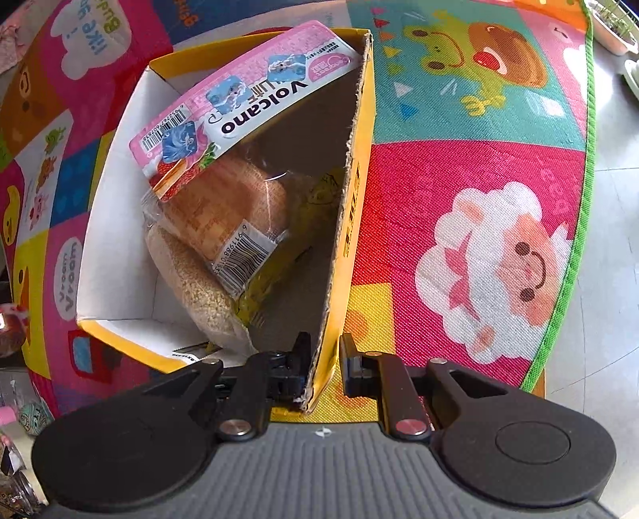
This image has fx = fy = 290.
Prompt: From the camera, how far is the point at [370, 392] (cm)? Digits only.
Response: 9.3

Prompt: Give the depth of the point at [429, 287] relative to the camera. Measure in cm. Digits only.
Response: 17.7

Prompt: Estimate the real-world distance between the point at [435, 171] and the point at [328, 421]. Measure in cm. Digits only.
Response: 18.7

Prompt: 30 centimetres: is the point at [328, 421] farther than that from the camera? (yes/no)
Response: No.

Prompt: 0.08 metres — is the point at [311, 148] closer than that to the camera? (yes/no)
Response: No.

